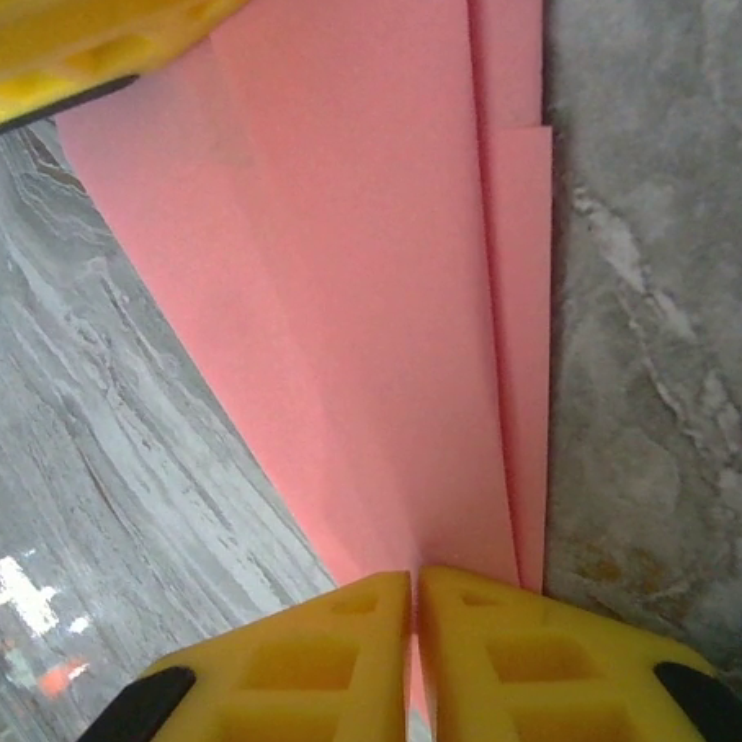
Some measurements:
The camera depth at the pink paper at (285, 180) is 3 inches.
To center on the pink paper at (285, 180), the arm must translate left.
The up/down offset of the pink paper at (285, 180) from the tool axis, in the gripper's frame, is 2 inches up.
